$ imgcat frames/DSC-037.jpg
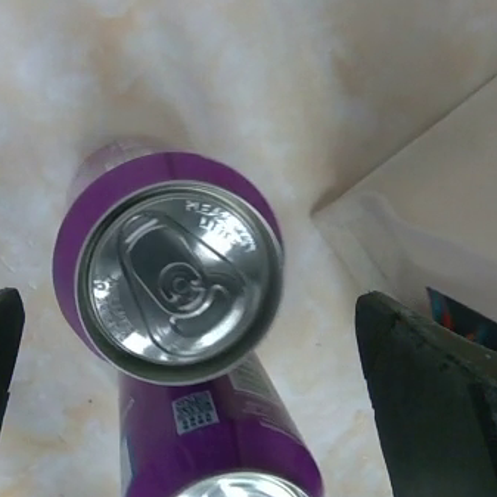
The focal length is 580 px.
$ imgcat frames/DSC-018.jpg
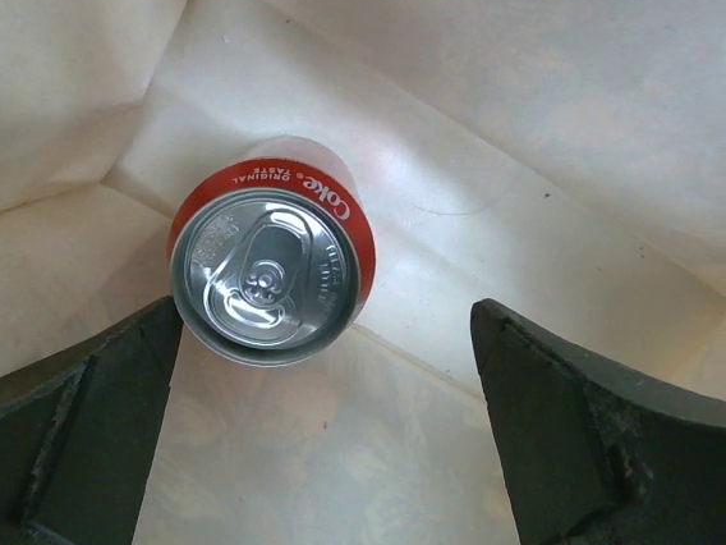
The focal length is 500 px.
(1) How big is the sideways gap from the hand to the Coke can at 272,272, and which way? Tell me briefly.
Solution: Around 0.014 meters left.
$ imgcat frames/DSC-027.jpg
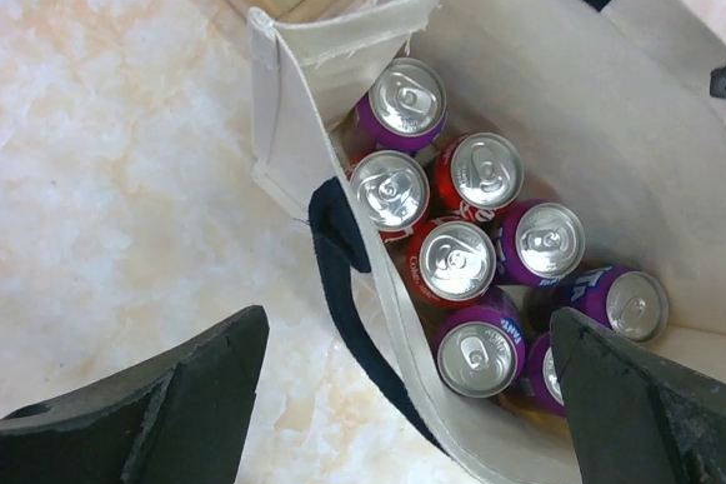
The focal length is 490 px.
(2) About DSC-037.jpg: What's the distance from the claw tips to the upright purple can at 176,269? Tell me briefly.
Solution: Looks like 0.011 meters.
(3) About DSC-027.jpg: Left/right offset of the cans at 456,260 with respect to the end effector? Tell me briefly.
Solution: Around 0.032 meters right.
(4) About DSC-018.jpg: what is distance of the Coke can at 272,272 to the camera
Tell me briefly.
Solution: Approximately 0.131 meters.
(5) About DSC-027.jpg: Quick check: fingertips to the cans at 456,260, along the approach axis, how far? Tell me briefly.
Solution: Close to 0.131 meters.
